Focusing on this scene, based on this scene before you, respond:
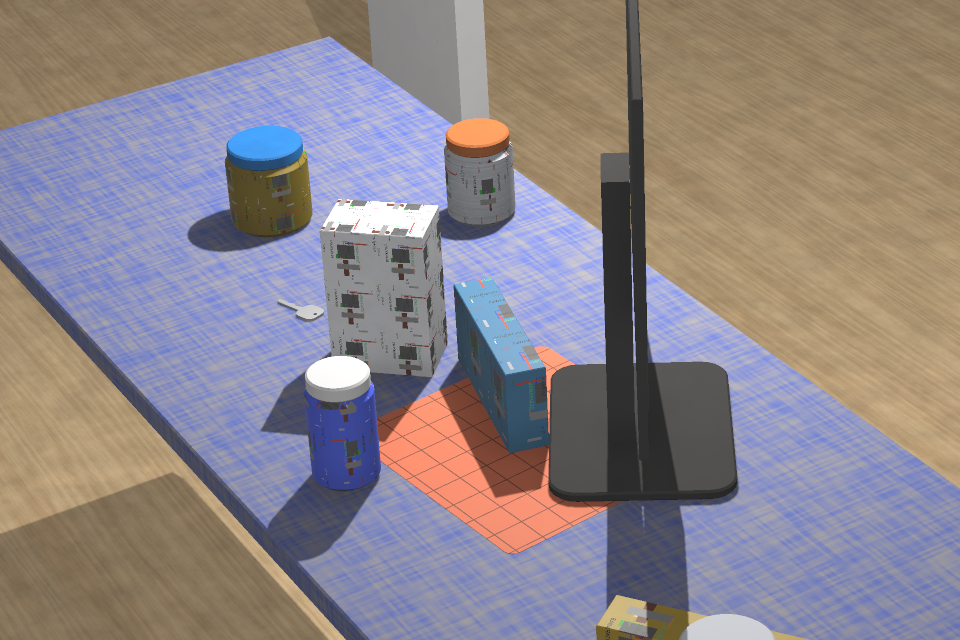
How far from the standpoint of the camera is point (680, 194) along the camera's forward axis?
4.52 m

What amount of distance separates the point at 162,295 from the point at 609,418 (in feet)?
1.82

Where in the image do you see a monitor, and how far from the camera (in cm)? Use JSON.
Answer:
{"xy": [676, 389], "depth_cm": 235.1}

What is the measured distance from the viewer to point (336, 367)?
7.293ft

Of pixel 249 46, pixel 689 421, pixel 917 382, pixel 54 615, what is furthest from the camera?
pixel 249 46

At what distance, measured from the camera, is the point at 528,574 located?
2.13 metres

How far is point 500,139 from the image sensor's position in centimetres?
262.5

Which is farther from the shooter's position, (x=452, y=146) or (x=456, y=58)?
(x=456, y=58)

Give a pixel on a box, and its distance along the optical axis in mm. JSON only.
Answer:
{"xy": [501, 365], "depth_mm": 2260}

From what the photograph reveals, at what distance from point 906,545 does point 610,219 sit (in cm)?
38.1

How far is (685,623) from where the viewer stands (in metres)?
2.00

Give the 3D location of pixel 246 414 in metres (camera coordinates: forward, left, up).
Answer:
(2.371, 0.224, -0.091)

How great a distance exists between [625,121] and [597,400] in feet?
8.18

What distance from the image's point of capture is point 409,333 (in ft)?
7.84

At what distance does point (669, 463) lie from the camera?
7.368 feet

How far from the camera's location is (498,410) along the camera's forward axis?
230.1 cm

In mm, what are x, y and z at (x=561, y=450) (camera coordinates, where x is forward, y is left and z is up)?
(2273, -75, -120)

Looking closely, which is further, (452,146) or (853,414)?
(452,146)

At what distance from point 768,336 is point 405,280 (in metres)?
1.81
